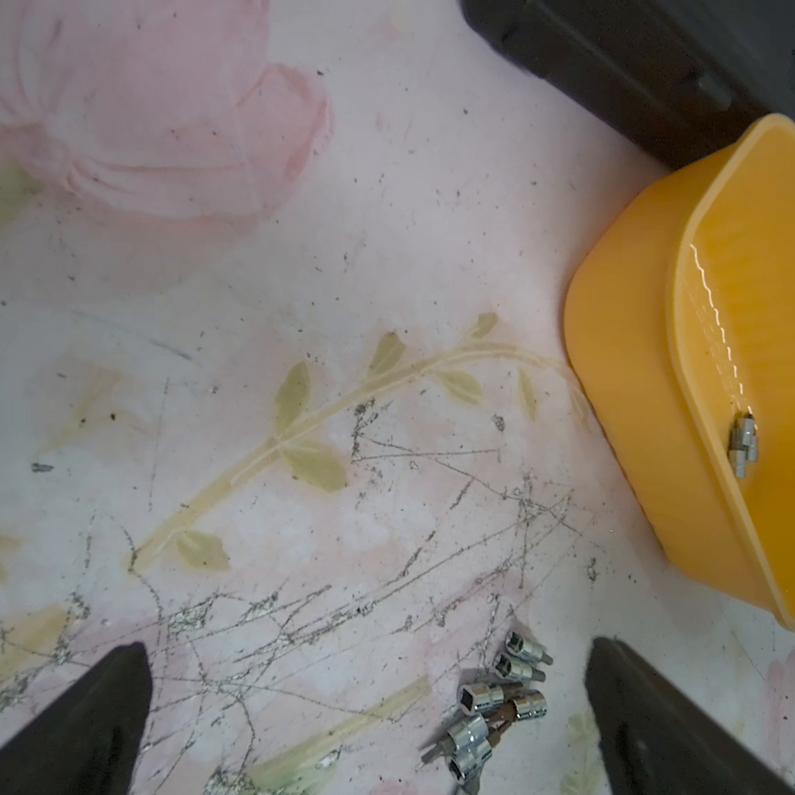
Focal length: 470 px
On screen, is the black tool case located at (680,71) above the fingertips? Yes.
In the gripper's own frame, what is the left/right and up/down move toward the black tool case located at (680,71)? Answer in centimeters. Go 14.2 centimeters right and 12.0 centimeters up.
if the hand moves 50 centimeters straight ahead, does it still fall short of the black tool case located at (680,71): no
